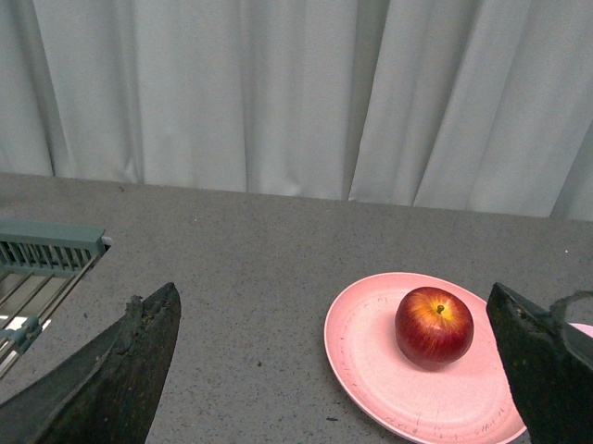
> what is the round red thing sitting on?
it's sitting on a pink plate.
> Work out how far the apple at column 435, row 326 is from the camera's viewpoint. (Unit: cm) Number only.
37.2
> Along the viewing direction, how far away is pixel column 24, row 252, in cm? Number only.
62.0
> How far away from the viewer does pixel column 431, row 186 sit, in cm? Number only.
69.1
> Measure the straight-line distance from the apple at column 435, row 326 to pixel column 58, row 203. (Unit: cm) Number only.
67.5
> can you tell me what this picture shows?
a dark red apple on a pink plate on a grey table, with a grey-green rack at the left, a pale curtain behind and dark gripper fingers at the edges.
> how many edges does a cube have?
a cube has 12 edges.
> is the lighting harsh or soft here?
the lighting looks fairly soft and even, without harsh shadows.
